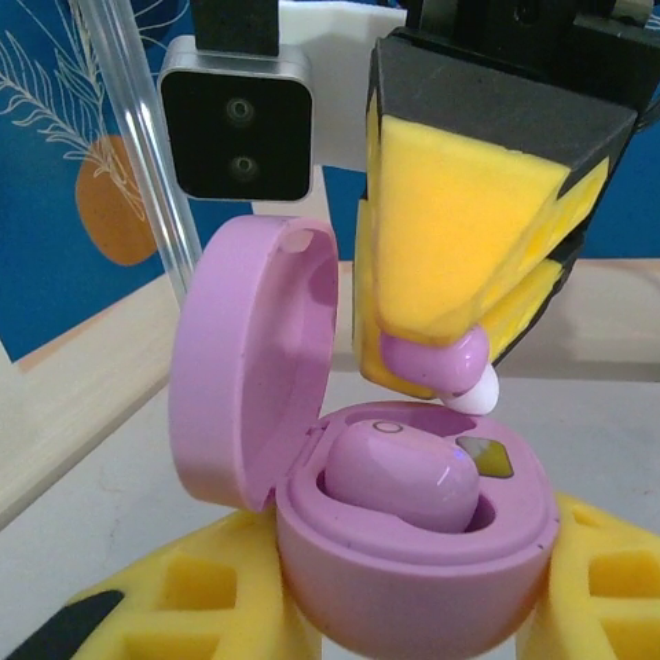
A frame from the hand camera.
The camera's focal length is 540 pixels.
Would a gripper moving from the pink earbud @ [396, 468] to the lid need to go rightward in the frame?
no

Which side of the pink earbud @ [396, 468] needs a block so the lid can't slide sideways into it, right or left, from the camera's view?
left

